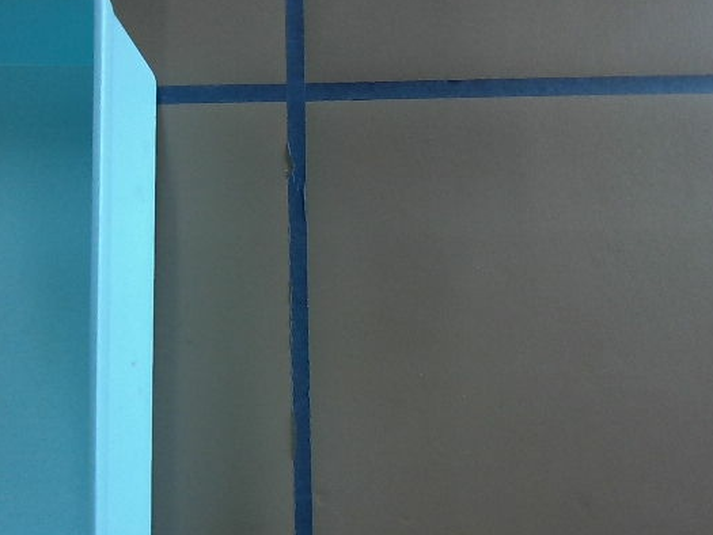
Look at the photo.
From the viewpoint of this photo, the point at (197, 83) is 352 millimeters away.
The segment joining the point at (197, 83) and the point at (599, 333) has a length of 268 millimeters.
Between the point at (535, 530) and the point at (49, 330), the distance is 297 millimeters.
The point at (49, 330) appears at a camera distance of 349 millimeters.
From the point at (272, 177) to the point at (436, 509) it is 211 millimeters.
